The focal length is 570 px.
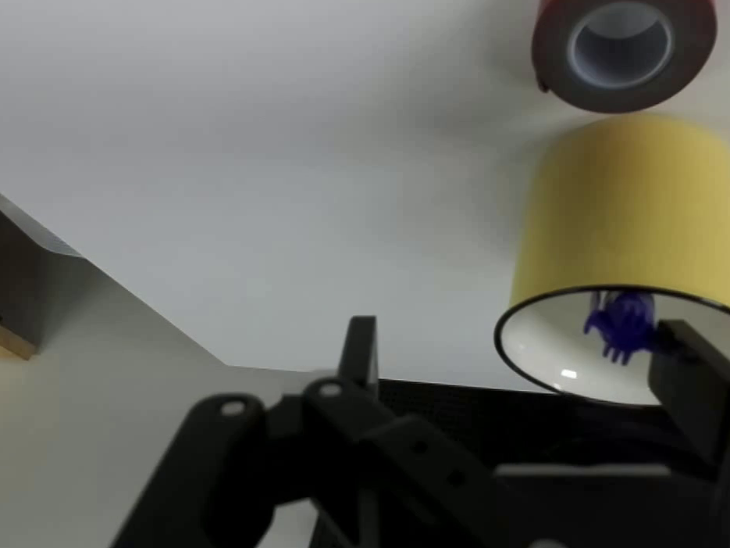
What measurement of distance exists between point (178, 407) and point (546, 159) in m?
0.85

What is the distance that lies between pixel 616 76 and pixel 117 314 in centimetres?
104.1

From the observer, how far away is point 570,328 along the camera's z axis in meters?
0.24

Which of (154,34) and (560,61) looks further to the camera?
(154,34)

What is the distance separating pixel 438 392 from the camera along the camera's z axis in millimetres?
570

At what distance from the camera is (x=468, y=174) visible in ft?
0.89

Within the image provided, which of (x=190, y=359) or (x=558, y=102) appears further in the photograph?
(x=190, y=359)

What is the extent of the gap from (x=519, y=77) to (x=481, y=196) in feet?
0.25

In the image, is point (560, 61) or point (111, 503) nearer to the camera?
point (560, 61)

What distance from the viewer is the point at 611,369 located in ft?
0.79

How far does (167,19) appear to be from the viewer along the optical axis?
24.3cm

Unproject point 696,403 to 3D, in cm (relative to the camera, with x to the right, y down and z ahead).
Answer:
(7.9, 3.1, 13.1)

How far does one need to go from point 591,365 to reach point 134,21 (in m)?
0.24

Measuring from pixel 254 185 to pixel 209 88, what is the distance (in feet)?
0.22

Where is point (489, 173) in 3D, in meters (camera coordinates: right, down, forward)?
(0.059, -0.047, 0.267)

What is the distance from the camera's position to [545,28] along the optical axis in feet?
0.57

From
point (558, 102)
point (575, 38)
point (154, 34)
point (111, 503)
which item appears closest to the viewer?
point (575, 38)

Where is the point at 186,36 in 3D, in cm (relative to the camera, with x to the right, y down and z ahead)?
(-7.4, -10.0, 24.7)

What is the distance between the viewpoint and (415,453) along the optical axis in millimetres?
91

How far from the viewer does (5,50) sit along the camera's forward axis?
0.29 m

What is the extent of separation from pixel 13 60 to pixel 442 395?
43.4cm

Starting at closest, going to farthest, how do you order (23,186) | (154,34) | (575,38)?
(575,38) → (154,34) → (23,186)

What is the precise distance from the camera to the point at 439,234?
319mm
